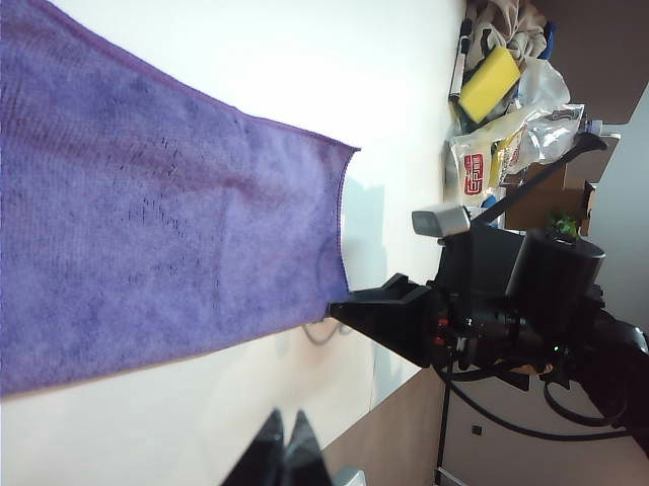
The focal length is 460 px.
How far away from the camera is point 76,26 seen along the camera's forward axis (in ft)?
0.59

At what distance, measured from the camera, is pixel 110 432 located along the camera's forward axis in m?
0.22

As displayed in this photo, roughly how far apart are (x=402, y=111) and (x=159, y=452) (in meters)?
0.44

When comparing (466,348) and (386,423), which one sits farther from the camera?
(386,423)

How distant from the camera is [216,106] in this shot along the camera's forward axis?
0.831ft

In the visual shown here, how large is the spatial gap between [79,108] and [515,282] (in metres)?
0.35

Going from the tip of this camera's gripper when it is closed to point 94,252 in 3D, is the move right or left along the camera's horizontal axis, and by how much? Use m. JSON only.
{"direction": "left", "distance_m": 0.090}

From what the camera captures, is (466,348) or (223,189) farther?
(466,348)

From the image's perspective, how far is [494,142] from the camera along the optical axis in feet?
2.40

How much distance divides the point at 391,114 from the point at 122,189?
376 millimetres

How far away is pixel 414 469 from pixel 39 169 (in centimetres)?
417.4

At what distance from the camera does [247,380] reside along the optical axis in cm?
32.5

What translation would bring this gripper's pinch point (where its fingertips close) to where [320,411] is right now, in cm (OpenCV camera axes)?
(-0.2, 12.1, 34.4)

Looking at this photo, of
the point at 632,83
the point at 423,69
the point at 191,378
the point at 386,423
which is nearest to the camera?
the point at 191,378

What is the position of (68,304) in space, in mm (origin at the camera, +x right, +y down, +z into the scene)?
(-105, 24, 184)

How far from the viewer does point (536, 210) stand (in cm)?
155.0

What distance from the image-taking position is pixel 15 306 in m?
0.17

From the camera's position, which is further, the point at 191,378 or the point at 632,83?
the point at 632,83

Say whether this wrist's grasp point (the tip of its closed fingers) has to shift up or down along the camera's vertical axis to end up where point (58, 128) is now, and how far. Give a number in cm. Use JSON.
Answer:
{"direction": "up", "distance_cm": 8.1}

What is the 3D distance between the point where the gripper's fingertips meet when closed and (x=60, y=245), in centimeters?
13.2

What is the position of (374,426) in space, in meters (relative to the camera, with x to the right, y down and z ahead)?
(0.252, 1.113, 2.809)

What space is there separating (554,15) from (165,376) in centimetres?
93.3

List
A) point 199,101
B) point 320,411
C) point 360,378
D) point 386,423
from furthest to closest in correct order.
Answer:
point 386,423 → point 360,378 → point 320,411 → point 199,101

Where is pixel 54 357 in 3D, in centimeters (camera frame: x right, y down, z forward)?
(-10.9, 4.4, 18.0)

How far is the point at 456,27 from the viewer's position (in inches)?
28.84

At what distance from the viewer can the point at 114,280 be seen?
0.666 feet

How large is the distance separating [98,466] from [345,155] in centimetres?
29.2
